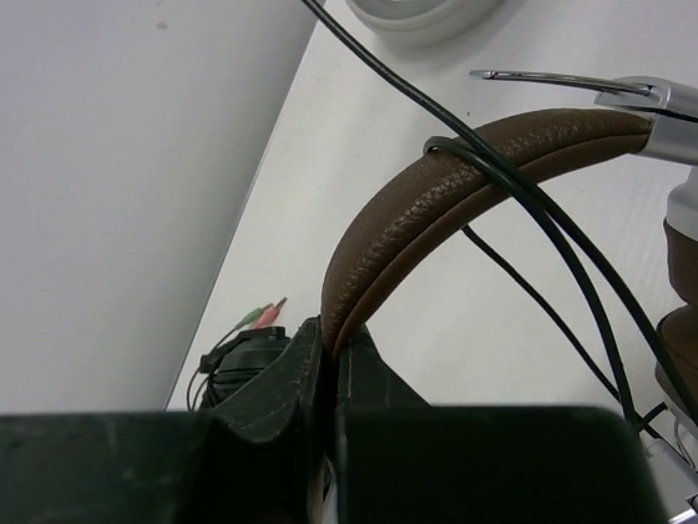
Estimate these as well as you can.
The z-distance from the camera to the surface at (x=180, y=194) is 582 millimetres.
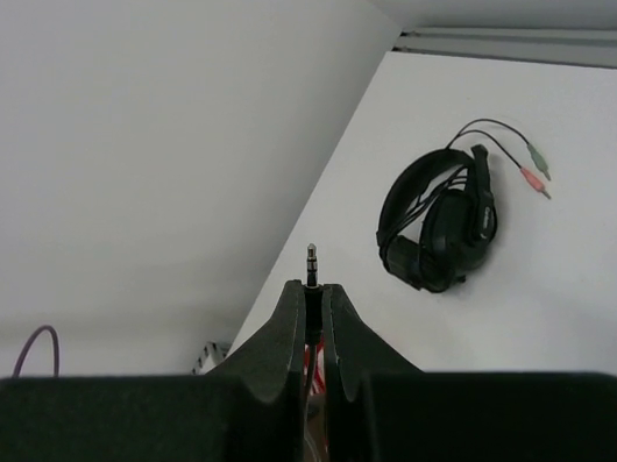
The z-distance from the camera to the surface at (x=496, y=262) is 481 millimetres.
